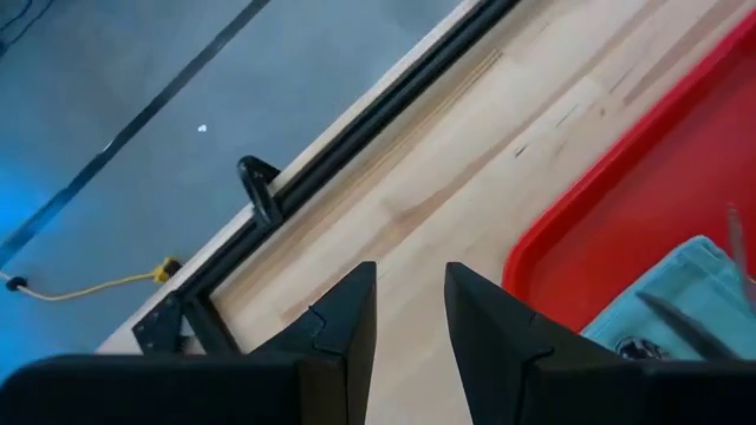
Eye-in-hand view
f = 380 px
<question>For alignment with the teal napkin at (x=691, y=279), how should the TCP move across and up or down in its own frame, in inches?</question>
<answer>Right 8.1 inches, then down 3.0 inches</answer>
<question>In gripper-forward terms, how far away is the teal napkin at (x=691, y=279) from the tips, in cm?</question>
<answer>13.7 centimetres</answer>
